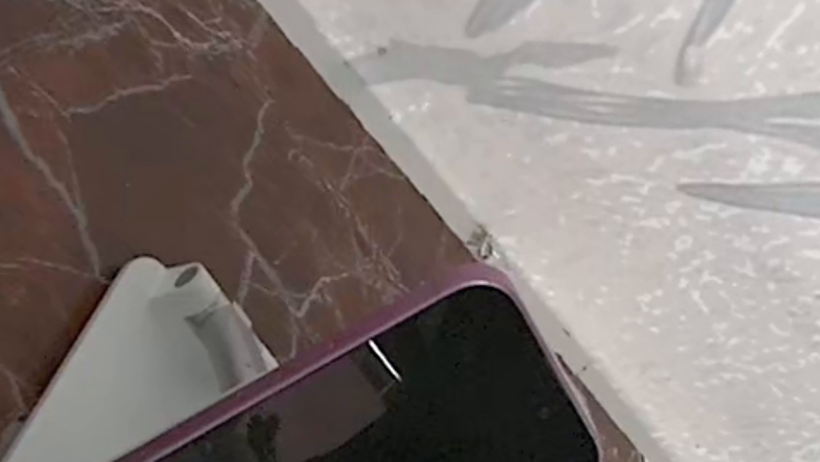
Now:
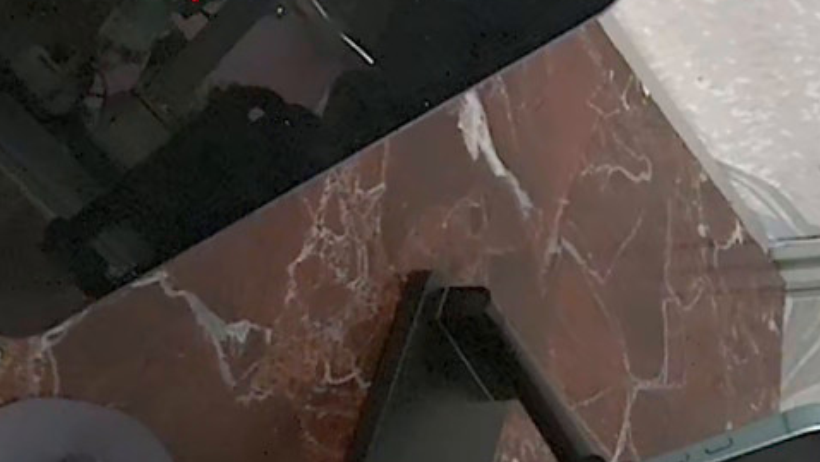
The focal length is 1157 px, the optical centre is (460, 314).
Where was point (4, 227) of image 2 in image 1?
out of view
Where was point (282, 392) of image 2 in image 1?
out of view
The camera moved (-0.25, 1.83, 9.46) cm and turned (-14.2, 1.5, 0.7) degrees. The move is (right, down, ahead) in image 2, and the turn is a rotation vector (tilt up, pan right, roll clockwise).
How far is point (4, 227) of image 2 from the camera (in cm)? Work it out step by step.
Same point in image 1: out of view, so can't triangulate
Depth by eye ≈ 21.3 cm
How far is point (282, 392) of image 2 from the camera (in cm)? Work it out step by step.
Same point in image 1: out of view, so can't triangulate
Depth by eye ≈ 34.2 cm
